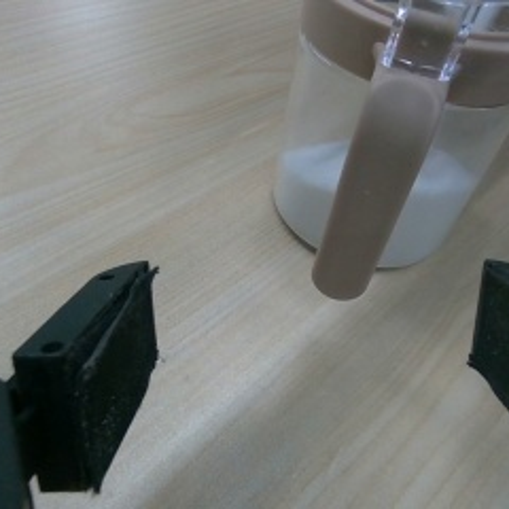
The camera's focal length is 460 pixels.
Query: Would turning the camera right swing it away from or toward the brown handle?
Result: toward
Query: Sweeping your eyes across from the right edge, would the jug be seen before or after the midpoint?
Result: before
Query: Suppose a robot must pull the jug, not push it, so it lines up with the image centre. Which side of the jug should the gripper hold, left or right?
Result: left
Query: Which way should I slide the picture under the crop box to centre the brown handle, left or right?
Result: left
